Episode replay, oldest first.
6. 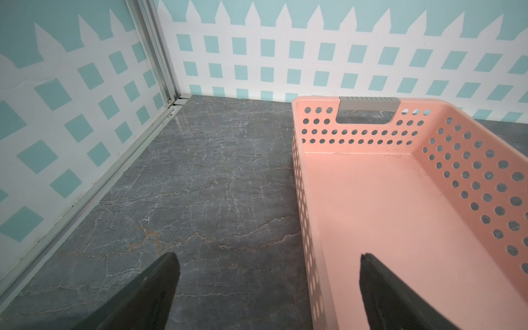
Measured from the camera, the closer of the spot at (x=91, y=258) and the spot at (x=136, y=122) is the spot at (x=91, y=258).
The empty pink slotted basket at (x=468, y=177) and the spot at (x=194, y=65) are 51 cm apart.
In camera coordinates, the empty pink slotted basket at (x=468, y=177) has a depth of 22 cm.
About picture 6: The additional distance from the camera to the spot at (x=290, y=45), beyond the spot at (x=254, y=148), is 7 cm.
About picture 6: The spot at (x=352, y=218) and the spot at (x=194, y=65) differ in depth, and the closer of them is the spot at (x=352, y=218).
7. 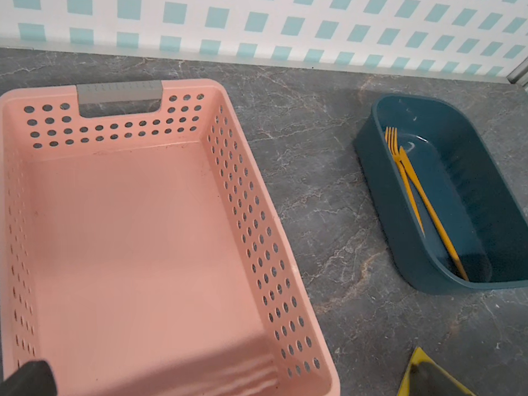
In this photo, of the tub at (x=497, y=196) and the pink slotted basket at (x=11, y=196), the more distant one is the tub.
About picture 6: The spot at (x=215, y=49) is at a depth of 40 cm.
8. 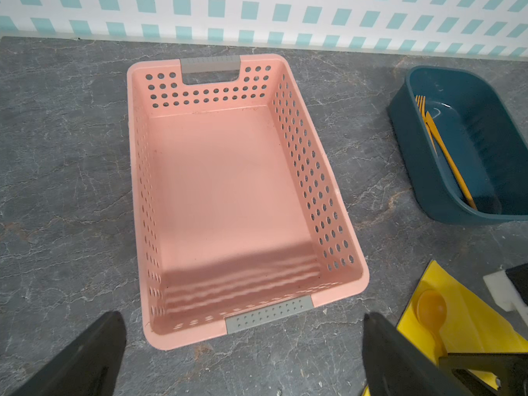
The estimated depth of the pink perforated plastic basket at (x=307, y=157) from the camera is 33 cm.
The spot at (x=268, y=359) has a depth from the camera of 30 cm.
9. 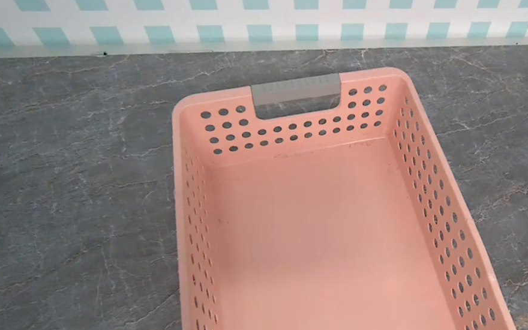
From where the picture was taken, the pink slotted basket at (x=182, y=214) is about 31 cm away.
